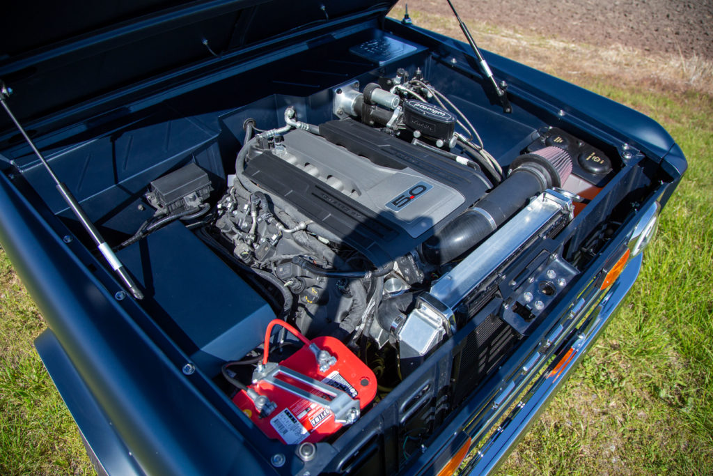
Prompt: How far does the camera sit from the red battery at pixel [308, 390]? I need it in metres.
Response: 1.134

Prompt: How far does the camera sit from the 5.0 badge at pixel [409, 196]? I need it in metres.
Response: 1.410

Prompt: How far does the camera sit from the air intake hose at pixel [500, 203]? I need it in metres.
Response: 1.473

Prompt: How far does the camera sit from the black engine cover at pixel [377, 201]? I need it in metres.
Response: 1.406

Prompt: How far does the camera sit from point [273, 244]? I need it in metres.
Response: 1.471

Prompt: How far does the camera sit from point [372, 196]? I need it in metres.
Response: 1.421

